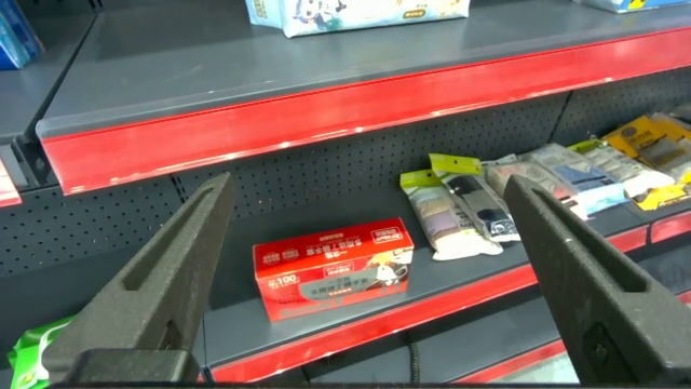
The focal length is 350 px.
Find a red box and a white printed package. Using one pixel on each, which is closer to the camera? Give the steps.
Red box: pixel (325, 270), depth ≈ 50.2 cm
White printed package: pixel (303, 16), depth ≈ 33.8 cm
Compare the depths: 33.8 < 50.2
Closer to the camera: white printed package
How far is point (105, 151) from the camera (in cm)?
24.3
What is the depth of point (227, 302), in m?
0.586
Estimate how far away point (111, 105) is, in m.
0.254
